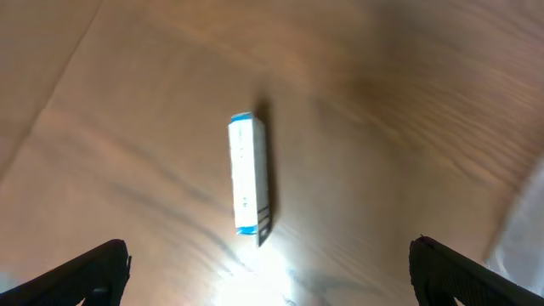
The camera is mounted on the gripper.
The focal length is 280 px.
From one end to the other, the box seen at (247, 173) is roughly one hundred thirty-four millimetres.
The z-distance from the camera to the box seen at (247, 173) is three hundred five millimetres.
